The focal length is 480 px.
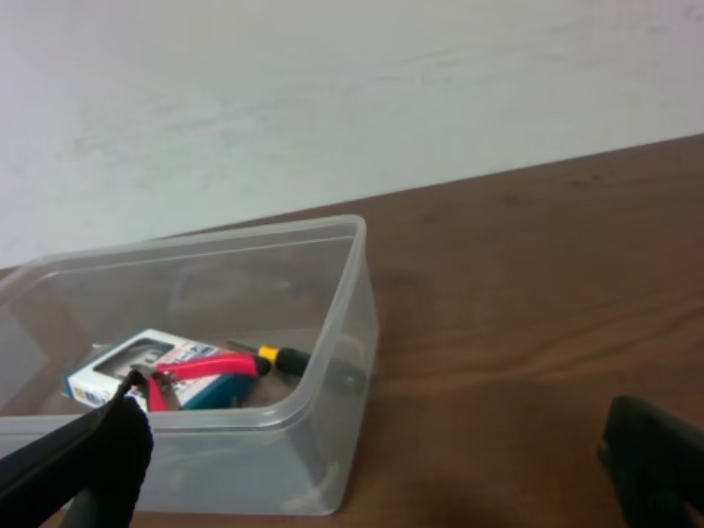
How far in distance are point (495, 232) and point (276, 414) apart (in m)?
0.330

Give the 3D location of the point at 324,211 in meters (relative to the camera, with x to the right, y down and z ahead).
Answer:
(-0.034, -0.068, 0.620)

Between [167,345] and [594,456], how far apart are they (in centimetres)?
31.8

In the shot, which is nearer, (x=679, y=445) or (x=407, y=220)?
(x=679, y=445)

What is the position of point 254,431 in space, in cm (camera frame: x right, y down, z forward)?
(-4.4, 7.6, 21.8)

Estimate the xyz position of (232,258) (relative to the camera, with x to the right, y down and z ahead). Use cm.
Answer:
(-9.9, -0.4, 40.1)

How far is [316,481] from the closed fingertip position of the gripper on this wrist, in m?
0.169

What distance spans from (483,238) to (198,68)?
0.376 meters

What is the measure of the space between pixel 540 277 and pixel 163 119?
47.2 centimetres

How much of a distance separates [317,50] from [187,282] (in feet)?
0.974

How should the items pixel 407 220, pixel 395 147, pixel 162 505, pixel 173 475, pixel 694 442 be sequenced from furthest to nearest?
pixel 395 147 → pixel 407 220 → pixel 162 505 → pixel 173 475 → pixel 694 442

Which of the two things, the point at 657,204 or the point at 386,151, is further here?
the point at 386,151

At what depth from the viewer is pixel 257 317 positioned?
0.433 meters

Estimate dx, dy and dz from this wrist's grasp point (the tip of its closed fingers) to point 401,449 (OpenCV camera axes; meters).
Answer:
(0.026, 0.078, 0.194)

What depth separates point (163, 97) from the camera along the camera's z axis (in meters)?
0.573

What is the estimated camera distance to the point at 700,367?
11.03 inches

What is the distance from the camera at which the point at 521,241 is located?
0.449 meters

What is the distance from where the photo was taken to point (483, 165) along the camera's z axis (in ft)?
1.938

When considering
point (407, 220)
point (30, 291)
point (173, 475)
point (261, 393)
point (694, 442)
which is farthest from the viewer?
point (407, 220)

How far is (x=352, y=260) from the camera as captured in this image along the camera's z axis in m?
0.305

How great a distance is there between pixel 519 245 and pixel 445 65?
0.766 ft

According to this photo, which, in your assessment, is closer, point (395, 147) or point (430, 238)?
point (430, 238)

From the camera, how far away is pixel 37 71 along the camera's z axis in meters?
0.567

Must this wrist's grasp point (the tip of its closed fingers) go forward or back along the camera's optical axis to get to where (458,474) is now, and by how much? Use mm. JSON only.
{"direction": "forward", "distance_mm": 170}

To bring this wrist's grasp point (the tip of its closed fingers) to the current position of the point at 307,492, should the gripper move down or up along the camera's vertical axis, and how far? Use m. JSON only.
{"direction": "down", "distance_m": 0.085}

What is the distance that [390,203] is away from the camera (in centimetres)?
59.4

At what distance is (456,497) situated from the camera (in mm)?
254
